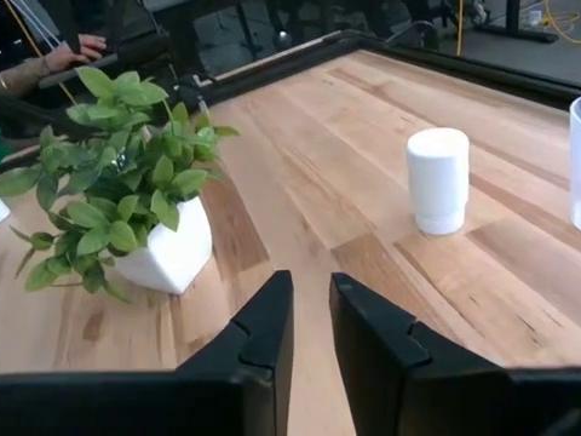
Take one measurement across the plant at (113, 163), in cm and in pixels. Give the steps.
Actual size ≈ 14.8 cm
Edges: (26, 287), (165, 91)
Apparent size = √((165 - 26)² + (287 - 91)²) = 240 px
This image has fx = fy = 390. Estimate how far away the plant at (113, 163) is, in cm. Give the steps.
Depth = focal length × actual size / apparent size = 390 × 14.8 / 240 = 24.1 cm
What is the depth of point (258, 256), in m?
0.325
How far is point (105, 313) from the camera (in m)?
0.324
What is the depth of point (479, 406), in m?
0.041
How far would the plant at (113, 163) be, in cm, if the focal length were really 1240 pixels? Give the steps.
Depth = focal length × actual size / apparent size = 1240 × 14.8 / 240 = 76.5 cm
